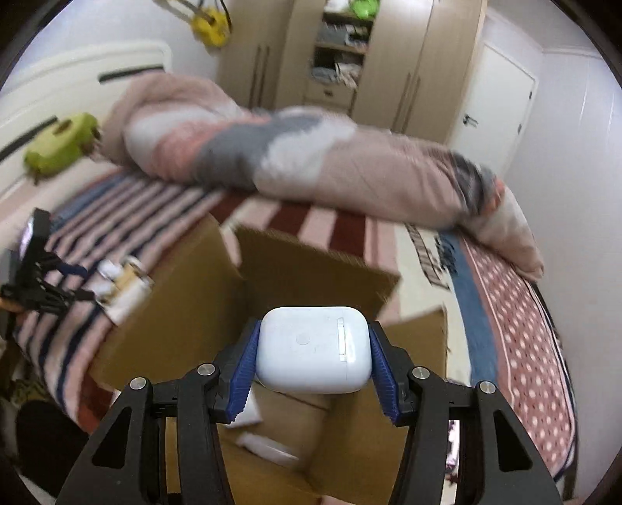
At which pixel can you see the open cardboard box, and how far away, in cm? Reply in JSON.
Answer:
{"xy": [311, 268], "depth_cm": 18.4}

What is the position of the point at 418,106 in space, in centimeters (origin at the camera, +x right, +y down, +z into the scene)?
(88.0, -128.4, 147.6)

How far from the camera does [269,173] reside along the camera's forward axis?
52.1cm

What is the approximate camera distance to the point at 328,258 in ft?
0.561

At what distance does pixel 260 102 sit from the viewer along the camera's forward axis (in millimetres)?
1738

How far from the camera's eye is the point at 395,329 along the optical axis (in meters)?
0.186

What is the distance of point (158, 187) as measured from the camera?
56.1 centimetres

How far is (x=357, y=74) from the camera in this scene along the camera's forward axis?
149.0 cm

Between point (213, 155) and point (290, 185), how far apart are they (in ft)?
0.703

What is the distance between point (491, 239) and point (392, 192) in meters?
0.360

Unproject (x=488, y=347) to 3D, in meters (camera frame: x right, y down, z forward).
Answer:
(0.333, 0.154, 0.335)

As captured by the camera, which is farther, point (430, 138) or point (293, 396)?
point (430, 138)

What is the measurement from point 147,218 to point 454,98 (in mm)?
2181

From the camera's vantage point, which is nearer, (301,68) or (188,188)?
(188,188)

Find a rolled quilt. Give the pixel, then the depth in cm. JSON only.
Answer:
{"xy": [311, 159], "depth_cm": 53.0}

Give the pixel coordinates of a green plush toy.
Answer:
[58, 148]

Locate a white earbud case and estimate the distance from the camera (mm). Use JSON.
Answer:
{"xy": [312, 350], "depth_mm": 99}

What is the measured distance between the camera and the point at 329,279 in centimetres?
18.4

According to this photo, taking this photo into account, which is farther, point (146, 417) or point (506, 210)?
point (506, 210)

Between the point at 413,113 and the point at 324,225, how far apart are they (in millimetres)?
1732

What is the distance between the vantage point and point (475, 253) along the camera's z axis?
574mm
